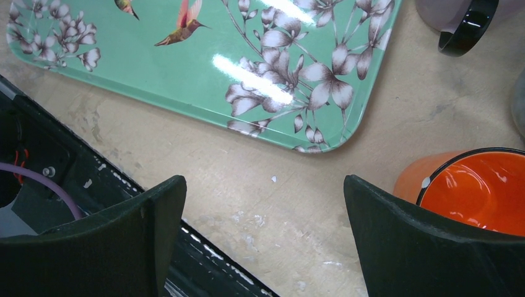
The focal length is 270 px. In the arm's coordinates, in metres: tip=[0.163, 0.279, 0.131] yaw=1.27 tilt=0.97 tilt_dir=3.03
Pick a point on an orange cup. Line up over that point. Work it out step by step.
Orange cup: at (465, 185)
Spot straight below the gripper: (298, 174)
Gap right in the picture ≈ 0.145 m
Gap up in the picture ≈ -0.008 m
Picture right, in the arm's axes = (cos(yaw), sin(yaw)) = (cos(1.27), sin(1.27)) = (0.296, 0.955)
Picture up, in the arm's axes = (-sin(yaw), cos(yaw)) = (-0.955, 0.296)
Move = gap right * picture right + gap up * picture up = 0.145 * (0.296, 0.955) + (-0.008) * (-0.955, 0.296) = (0.051, 0.136) m
New position = tip + move = (0.163, 0.279) + (0.051, 0.136) = (0.214, 0.415) m
Distance to move = sqrt(0.051^2 + 0.136^2) = 0.145 m
Lined up before moving (within 0.02 m)? 0.145 >= 0.02, so no
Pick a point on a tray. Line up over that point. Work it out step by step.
Tray: at (261, 66)
Spot straight below the gripper: (298, 174)
Gap right in the picture ≈ -0.035 m
Gap up in the picture ≈ 0.110 m
Picture right, in the arm's axes = (cos(yaw), sin(yaw)) = (cos(1.27), sin(1.27)) = (0.296, 0.955)
Picture up, in the arm's axes = (-sin(yaw), cos(yaw)) = (-0.955, 0.296)
Move = gap right * picture right + gap up * picture up = -0.035 * (0.296, 0.955) + 0.110 * (-0.955, 0.296) = (-0.115, -0.001) m
New position = tip + move = (0.163, 0.279) + (-0.115, -0.001) = (0.048, 0.278) m
Distance to move = sqrt((-0.115)^2 + (-0.001)^2) = 0.115 m
Lined up before moving (within 0.02 m)? 0.115 >= 0.02, so no
